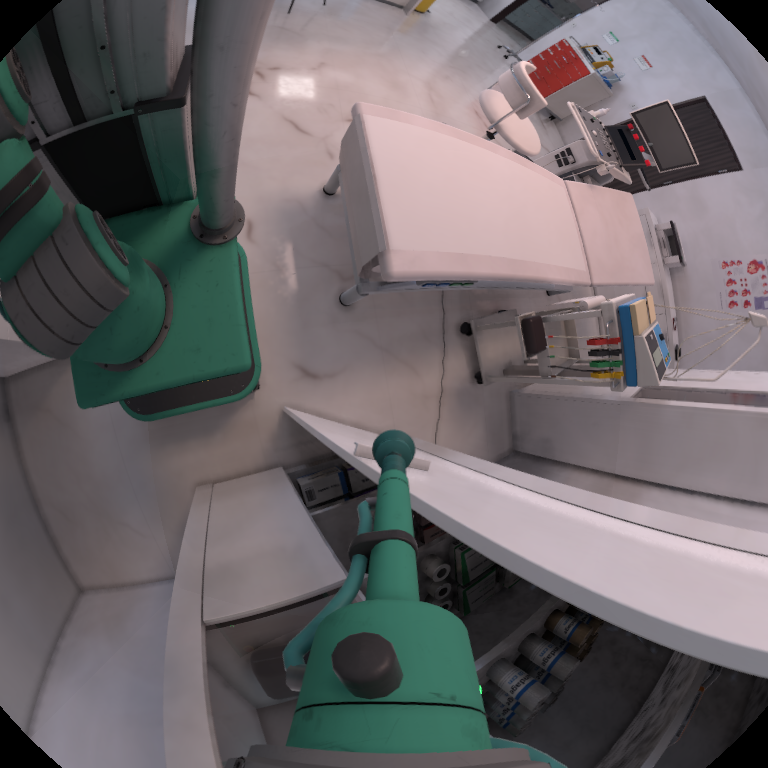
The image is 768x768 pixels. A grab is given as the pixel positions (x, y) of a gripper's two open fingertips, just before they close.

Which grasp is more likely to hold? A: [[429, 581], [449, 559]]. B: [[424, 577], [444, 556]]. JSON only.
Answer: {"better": "B", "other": "slips"}

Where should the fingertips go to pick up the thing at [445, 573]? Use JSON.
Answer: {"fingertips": [[422, 576], [443, 554]]}

